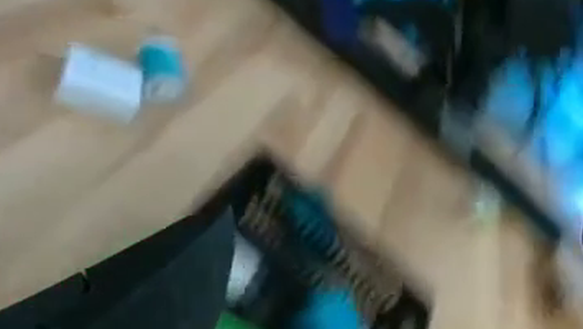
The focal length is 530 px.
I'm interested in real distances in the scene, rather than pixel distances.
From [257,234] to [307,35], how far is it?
12.18 inches

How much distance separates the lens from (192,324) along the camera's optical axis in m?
0.092

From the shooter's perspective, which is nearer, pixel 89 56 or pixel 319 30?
pixel 89 56

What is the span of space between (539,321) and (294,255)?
0.995 feet

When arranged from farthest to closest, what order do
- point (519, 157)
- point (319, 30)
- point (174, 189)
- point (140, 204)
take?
point (519, 157)
point (319, 30)
point (174, 189)
point (140, 204)

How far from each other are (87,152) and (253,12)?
284 millimetres

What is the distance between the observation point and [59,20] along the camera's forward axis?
0.395 meters

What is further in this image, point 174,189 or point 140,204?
point 174,189

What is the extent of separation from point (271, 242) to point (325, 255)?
38 mm

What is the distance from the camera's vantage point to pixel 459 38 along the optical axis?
0.305 metres

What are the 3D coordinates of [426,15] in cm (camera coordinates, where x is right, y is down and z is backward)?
(8.0, -8.8, -30.6)

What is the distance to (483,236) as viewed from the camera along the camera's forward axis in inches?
21.92

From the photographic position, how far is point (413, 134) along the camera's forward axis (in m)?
0.611

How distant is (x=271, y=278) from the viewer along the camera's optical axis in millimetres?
354

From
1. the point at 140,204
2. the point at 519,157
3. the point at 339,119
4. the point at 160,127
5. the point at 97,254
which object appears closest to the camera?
the point at 97,254

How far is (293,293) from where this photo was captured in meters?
0.357

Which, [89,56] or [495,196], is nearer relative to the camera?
[89,56]

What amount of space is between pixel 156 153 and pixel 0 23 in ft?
0.411

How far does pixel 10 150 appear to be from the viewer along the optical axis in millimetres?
314

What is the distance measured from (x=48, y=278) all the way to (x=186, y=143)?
13.8 centimetres

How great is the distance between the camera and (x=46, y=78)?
1.178ft

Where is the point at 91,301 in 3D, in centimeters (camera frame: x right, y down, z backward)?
(-2.4, 1.7, -7.1)

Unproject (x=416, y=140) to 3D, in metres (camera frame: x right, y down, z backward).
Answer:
(0.144, -0.027, -0.605)
